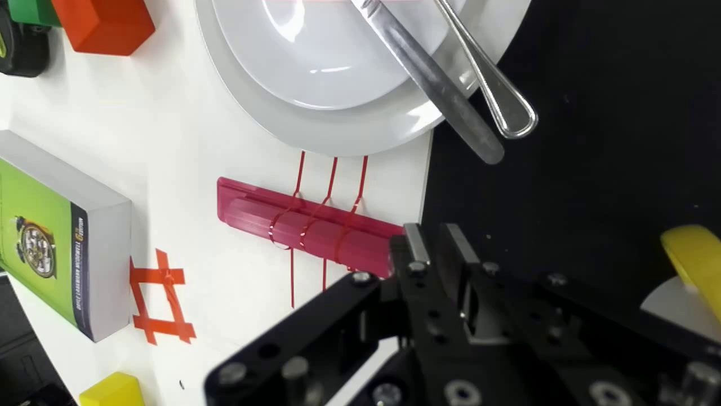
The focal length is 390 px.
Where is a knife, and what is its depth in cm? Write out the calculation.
Pixel: (429, 76)
Edges: (418, 86), (441, 68)
Size in pixels = sqrt((441 - 418)**2 + (86 - 68)**2) = 29 px
Real size ~ 1.5 cm
Depth = focal length * real size / size in pixels = 390 * 1.5 / 29 = 20.2 cm
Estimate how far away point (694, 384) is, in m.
0.083
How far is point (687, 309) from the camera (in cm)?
20.6
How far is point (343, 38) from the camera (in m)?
0.250
